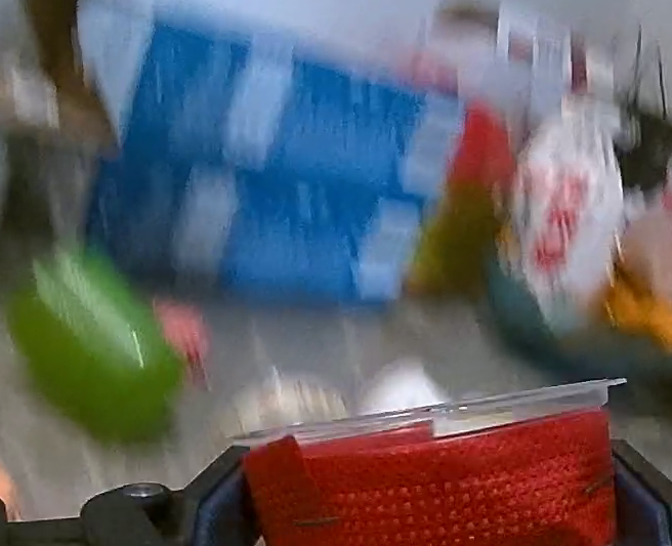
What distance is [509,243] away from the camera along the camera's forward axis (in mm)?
663

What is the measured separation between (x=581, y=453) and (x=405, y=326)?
54.9 cm

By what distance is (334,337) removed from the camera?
1.943 ft

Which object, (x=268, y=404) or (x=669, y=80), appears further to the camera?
(x=669, y=80)

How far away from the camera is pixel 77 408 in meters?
0.38

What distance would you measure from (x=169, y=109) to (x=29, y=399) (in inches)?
8.85

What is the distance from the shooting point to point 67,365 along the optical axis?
0.37m

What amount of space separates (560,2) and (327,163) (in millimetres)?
622

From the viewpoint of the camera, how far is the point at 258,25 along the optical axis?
0.80 meters

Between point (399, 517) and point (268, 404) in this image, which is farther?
point (268, 404)

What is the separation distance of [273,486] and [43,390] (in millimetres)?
314

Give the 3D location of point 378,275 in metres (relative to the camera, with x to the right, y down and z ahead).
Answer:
(0.038, 0.002, 0.688)

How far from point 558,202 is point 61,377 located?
0.43 metres

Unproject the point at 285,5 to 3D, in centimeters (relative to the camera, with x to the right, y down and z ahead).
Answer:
(-6.1, -29.5, 81.1)

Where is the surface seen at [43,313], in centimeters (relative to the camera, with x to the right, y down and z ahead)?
(-15.0, 2.1, 37.1)

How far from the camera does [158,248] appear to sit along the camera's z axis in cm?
56.1

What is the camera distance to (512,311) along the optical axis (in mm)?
651

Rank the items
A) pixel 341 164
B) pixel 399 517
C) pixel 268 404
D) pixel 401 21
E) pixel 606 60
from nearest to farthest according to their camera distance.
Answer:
1. pixel 399 517
2. pixel 268 404
3. pixel 341 164
4. pixel 401 21
5. pixel 606 60

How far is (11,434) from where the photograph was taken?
349 millimetres

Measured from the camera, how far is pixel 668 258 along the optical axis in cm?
64.0

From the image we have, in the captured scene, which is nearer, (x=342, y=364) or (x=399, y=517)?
(x=399, y=517)

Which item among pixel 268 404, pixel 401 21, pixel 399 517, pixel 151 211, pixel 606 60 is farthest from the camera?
pixel 606 60
